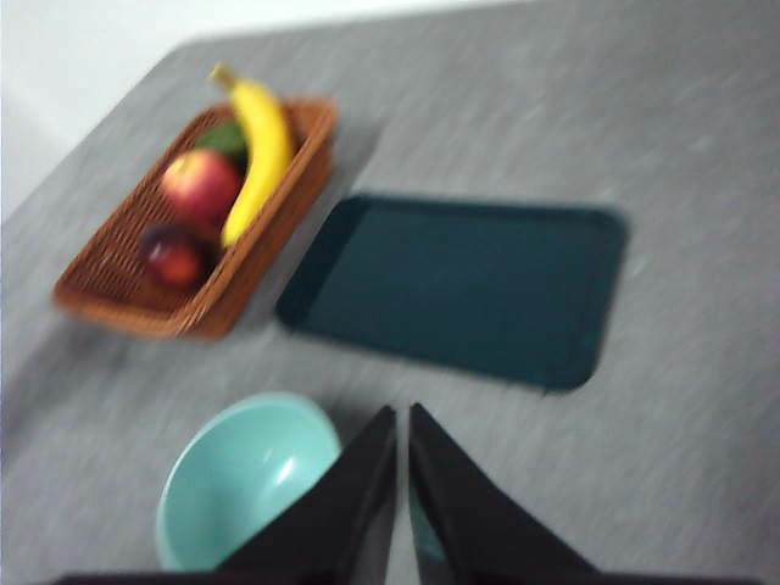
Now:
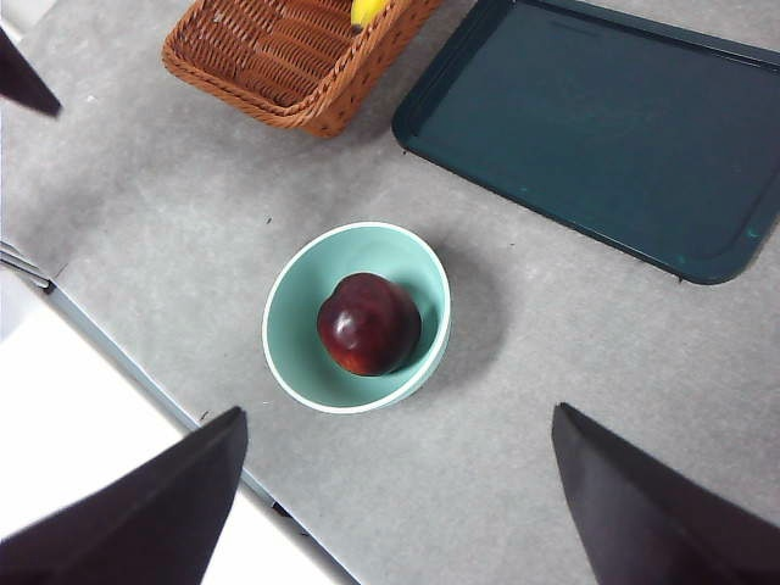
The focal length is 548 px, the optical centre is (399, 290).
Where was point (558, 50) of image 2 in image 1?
[405, 230]
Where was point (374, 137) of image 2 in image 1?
[263, 327]
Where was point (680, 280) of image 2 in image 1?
[546, 391]
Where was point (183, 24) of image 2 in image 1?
[72, 269]
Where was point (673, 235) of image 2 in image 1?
[529, 354]
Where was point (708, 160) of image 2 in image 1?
[539, 288]
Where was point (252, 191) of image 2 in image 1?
[150, 401]
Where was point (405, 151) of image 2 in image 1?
[291, 334]
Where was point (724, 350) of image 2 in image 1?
[598, 444]
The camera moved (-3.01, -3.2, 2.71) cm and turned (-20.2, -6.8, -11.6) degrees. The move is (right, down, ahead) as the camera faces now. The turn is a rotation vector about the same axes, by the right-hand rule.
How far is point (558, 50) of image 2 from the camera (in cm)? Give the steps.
Match in image 1: (405, 230)
Lens distortion: small
Corrected for the turn = (405, 230) rotated by (20.2, 6.8, 11.6) degrees = (510, 27)
Shift in x = 510 - 558 = -48 px
Pixels from centre = 510 - 399 = 111 px
Depth = (focal length * move right - pixels from centre * move ahead) / shift = (548 * (-3.01) - 111 * 2.71) / (-48) = (-1649.48 - 300.81) / (-48) = -1950.29 / (-48) = 40.6 cm
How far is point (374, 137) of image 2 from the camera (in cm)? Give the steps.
Match in image 1: (263, 327)
Lens distortion: small
Corrected for the turn = (263, 327) rotated by (20.2, 6.8, 11.6) degrees = (341, 109)
Shift in x = 341 - 374 = -33 px
Pixels from centre = 341 - 399 = -58 px
Depth = (focal length * move right - pixels from centre * move ahead) / shift = (548 * (-3.01) - (-58) * 2.71) / (-33) = (-1649.48 - (-157.18)) / (-33) = -1492.3 / (-33) = 45.2 cm
